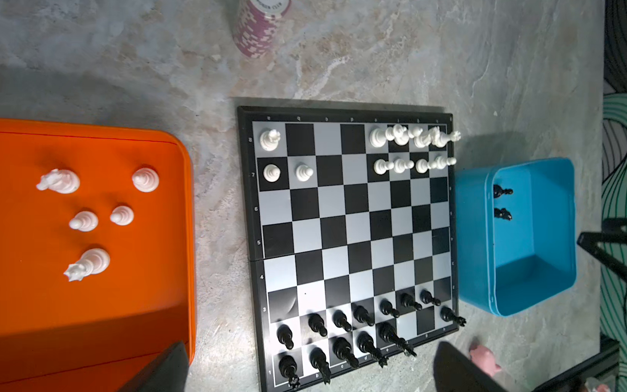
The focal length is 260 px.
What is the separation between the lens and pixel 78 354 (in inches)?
8.28

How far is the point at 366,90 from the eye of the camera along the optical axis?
1.047 feet

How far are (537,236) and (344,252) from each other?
0.370m

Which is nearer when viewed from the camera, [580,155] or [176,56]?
[176,56]

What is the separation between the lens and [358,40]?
314mm

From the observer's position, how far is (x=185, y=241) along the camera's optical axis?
0.793 feet

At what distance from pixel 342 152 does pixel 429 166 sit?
111 millimetres

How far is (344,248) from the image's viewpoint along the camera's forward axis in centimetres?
29.1

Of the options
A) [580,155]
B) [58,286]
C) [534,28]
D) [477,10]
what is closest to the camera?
[58,286]

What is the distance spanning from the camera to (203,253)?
251 millimetres

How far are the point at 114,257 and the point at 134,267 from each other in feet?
0.057

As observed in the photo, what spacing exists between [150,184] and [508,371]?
587 millimetres

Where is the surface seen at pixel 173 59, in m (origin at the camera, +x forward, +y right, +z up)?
(0.241, -0.130, 0.118)

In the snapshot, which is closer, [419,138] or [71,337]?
[71,337]

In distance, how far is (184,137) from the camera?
0.804 ft

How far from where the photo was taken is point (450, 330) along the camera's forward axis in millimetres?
354

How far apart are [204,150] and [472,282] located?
36.8 cm

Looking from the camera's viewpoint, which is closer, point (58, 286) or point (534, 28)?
point (58, 286)

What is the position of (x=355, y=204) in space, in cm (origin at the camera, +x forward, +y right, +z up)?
(29.6, 4.7, -0.9)

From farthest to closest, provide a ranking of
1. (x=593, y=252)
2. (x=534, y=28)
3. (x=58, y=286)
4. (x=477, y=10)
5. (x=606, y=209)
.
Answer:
(x=606, y=209), (x=534, y=28), (x=477, y=10), (x=593, y=252), (x=58, y=286)

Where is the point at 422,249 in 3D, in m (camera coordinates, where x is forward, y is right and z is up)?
(0.334, 0.141, -0.066)

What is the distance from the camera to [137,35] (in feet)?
0.757

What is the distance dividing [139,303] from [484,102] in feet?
1.637
